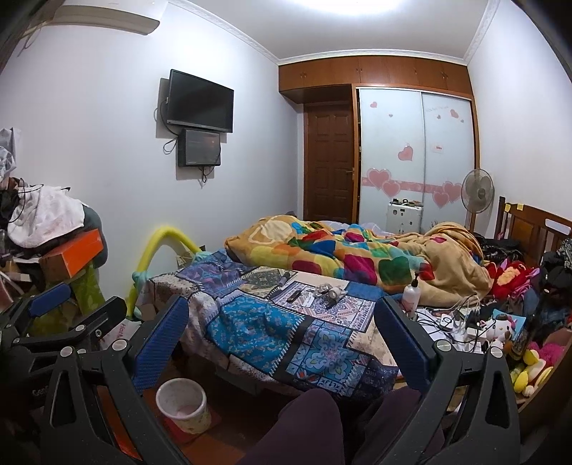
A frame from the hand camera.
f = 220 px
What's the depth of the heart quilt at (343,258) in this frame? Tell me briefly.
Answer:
Its depth is about 94.5 cm.
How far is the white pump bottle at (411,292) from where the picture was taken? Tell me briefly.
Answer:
I'd say 68.8 cm.
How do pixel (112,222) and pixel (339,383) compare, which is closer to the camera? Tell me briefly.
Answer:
Should be pixel (339,383).
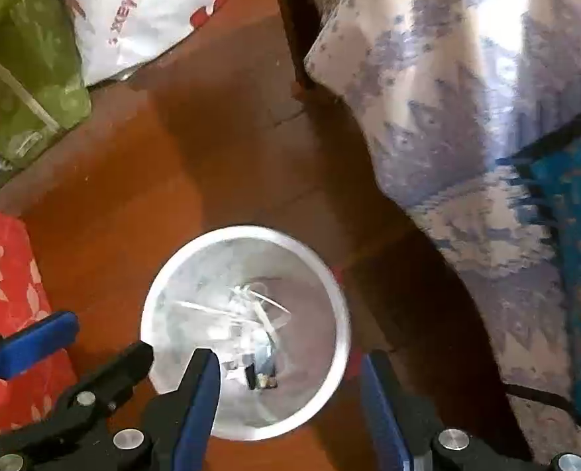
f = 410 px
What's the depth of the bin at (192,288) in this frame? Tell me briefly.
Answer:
Its depth is about 40.2 cm.
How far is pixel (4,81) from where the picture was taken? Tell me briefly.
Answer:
I'd say 49.5 cm.
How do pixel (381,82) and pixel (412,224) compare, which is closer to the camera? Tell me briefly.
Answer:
Should be pixel (381,82).
